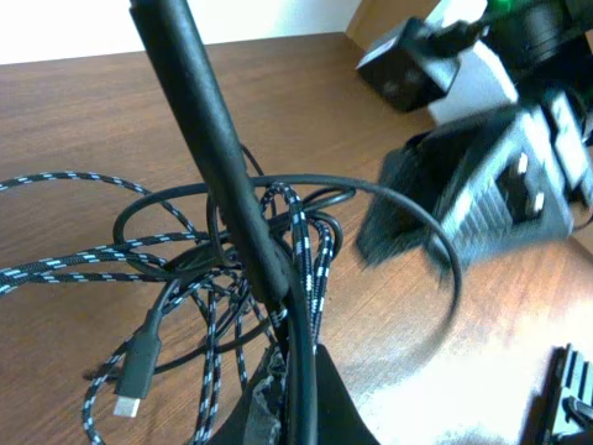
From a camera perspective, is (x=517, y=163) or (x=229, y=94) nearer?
(x=517, y=163)

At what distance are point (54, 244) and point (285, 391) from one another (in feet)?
1.23

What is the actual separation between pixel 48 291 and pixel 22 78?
286 mm

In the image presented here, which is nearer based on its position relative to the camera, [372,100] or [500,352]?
[500,352]

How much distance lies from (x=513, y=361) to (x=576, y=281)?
1.048 ft

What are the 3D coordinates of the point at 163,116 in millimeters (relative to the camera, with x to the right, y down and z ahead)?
(-176, -140, 536)

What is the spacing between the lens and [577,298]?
0.70m

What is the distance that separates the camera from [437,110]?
9.04 inches

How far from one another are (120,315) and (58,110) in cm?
26.8

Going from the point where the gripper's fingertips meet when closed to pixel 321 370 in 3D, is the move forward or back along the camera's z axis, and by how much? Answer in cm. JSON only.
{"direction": "back", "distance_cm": 1.7}

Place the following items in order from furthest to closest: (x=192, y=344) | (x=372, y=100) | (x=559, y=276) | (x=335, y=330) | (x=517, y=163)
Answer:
(x=372, y=100)
(x=559, y=276)
(x=335, y=330)
(x=192, y=344)
(x=517, y=163)

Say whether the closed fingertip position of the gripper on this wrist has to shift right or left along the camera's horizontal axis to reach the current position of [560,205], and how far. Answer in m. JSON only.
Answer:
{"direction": "right", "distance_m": 0.127}

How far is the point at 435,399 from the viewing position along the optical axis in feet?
1.45

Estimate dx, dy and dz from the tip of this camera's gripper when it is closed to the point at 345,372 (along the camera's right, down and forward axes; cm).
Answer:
(5.0, 12.3, 32.1)

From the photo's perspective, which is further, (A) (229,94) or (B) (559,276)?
(B) (559,276)

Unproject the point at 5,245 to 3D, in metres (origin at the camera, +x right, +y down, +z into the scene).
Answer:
(-0.255, 0.020, 0.354)

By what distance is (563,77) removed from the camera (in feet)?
0.79

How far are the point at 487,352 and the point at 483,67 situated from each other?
43.5 cm

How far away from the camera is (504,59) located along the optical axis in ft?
0.82

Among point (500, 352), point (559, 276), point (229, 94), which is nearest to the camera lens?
point (500, 352)

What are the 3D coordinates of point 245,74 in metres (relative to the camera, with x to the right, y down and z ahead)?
(-0.087, -0.250, 0.682)

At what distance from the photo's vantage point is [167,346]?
35.8 cm

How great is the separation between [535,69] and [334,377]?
10.00 inches

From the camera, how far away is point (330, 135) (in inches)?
26.82

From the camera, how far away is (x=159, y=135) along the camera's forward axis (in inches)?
20.17

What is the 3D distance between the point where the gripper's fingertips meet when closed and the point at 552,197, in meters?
0.16

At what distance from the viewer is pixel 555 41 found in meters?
0.24
